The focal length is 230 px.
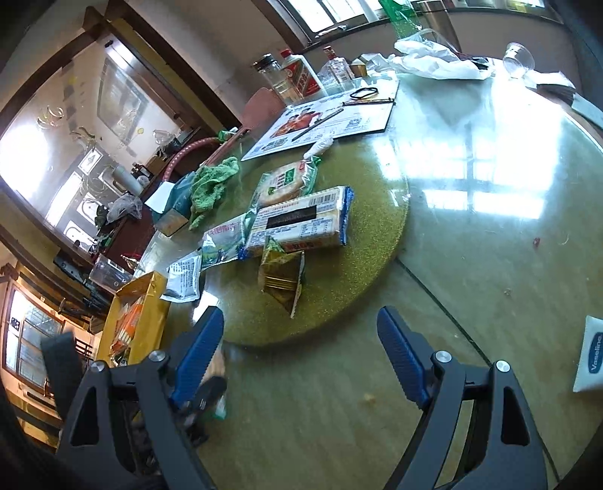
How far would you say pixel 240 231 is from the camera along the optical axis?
278 millimetres

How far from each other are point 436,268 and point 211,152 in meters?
1.64

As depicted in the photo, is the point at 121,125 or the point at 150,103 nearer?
the point at 121,125

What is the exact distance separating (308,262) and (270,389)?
0.12 m

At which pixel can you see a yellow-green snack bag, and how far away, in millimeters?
(283, 277), 176 millimeters

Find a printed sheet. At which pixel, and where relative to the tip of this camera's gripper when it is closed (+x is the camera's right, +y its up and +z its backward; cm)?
[348,126], offset (7.5, 22.4, -18.6)

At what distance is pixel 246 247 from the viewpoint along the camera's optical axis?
235 millimetres

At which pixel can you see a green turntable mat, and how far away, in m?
(369, 211), 0.211 m

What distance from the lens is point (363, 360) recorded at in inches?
6.16

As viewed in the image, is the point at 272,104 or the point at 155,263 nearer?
the point at 155,263

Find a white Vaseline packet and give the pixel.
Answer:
(592,354)

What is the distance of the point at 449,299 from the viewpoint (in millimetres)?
143

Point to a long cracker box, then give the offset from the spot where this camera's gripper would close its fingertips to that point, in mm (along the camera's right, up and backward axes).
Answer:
[302,222], offset (2, 59, -79)

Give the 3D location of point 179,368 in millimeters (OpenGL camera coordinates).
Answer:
(-43, -43, -67)

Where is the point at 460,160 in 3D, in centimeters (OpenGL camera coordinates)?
(16.8, 9.2, -18.5)

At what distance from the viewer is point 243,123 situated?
60.9 centimetres

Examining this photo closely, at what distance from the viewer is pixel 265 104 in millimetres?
594

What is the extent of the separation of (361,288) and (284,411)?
12.5cm

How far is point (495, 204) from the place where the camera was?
0.15 metres

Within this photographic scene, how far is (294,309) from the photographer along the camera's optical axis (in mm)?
177

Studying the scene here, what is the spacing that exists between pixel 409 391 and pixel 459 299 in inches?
4.18

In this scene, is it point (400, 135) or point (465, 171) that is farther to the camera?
point (400, 135)
